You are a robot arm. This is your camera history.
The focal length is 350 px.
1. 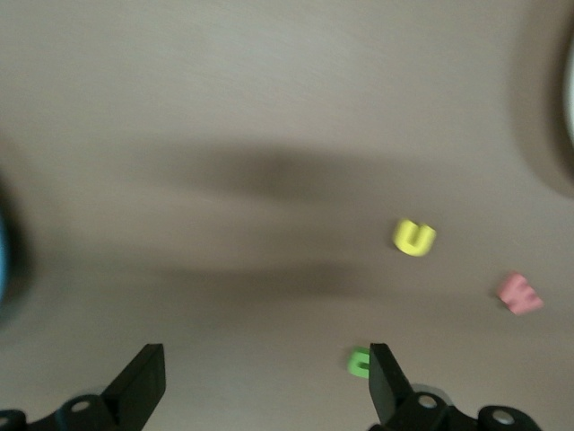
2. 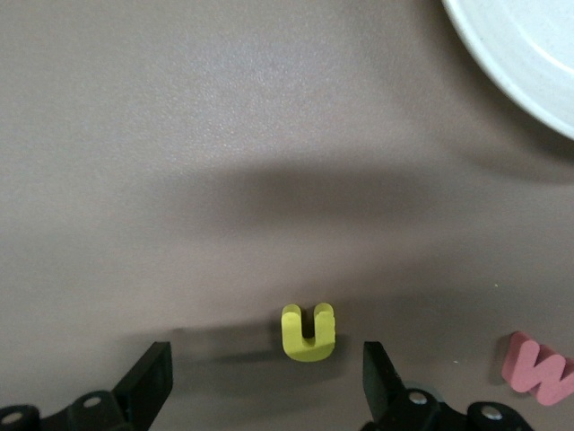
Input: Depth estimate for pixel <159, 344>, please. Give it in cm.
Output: 14.5
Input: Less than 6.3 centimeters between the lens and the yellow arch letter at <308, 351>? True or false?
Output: False.
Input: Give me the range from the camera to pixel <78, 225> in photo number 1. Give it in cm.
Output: 24.5
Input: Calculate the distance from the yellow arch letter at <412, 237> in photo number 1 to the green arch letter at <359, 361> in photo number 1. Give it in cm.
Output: 11.4
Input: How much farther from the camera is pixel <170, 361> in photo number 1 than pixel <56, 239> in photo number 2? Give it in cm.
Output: 13.3
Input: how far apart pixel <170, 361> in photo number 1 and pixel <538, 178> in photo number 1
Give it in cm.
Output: 31.9
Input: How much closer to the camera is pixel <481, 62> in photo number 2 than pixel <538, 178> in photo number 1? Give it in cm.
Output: 14.1
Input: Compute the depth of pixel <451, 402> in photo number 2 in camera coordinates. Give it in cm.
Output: 16.5
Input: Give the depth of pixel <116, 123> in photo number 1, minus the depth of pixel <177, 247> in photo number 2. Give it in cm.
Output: 7.4
